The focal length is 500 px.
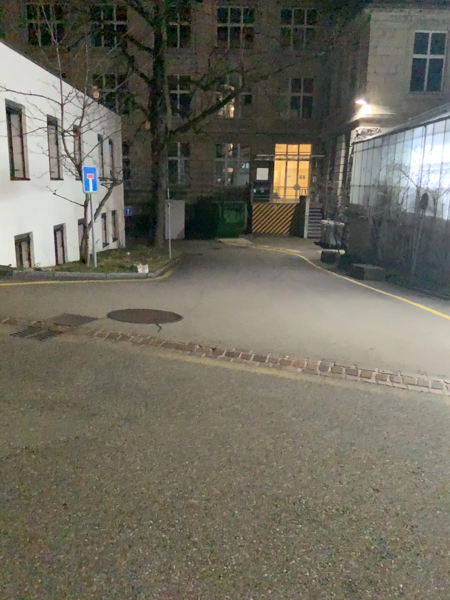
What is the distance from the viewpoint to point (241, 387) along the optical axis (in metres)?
4.30

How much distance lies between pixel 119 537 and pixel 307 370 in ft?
8.81

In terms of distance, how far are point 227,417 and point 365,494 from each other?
120 centimetres

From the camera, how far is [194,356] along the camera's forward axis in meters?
4.90

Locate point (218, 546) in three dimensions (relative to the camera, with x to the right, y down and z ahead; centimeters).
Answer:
(-3, 120, 237)

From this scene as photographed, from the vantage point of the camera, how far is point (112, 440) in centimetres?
326

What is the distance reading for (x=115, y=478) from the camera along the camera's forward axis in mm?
2846

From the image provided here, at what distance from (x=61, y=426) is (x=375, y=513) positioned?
81.8 inches

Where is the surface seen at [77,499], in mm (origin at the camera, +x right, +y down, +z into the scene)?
(-776, 1088, 2637)

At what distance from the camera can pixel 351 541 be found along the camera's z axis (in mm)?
2453

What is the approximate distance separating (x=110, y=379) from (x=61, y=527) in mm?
1897

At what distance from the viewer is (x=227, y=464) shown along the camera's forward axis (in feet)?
10.1

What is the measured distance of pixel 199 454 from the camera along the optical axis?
3164 mm

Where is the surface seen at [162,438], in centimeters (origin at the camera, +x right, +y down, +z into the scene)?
(-42, 97, 334)

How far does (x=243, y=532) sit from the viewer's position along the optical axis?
2473 millimetres

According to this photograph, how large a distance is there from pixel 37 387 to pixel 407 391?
3.12 m

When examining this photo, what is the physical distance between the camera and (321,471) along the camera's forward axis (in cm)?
305
